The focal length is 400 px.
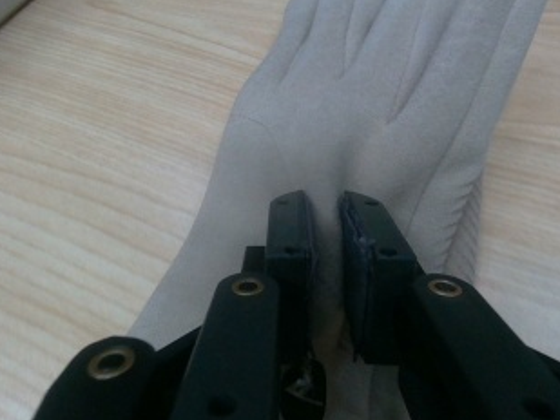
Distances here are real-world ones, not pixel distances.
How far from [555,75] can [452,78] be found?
1.82 inches

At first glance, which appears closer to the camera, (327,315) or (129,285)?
(327,315)

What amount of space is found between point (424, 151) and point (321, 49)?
0.242 feet

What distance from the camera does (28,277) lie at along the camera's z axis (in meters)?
0.14

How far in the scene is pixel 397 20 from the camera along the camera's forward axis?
17.3 centimetres

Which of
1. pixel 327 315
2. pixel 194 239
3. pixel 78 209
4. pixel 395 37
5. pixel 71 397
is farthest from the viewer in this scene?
pixel 395 37

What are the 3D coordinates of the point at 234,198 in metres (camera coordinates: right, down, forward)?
(-0.015, -0.004, 0.130)

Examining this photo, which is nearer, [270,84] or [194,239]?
[194,239]

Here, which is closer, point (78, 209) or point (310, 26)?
point (78, 209)

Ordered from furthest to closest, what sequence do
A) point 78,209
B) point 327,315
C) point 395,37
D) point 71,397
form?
point 395,37 > point 78,209 > point 327,315 > point 71,397

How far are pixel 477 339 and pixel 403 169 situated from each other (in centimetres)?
7.6

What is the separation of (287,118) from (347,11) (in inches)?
2.75

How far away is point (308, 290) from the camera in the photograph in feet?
0.26

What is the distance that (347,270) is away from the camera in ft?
0.30

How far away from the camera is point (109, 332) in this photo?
12.1 centimetres

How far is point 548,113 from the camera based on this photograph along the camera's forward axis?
14.8cm

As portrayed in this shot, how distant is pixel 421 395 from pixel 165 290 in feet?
0.24

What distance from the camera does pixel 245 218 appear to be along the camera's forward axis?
123mm

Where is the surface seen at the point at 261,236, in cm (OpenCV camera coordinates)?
(-0.5, 0.8, 11.6)

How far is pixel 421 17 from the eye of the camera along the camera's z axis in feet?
0.56

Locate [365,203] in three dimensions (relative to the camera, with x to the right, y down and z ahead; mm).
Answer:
(21, -2, 98)

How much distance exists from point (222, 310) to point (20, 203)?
0.415 ft

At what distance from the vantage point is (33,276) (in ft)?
0.45
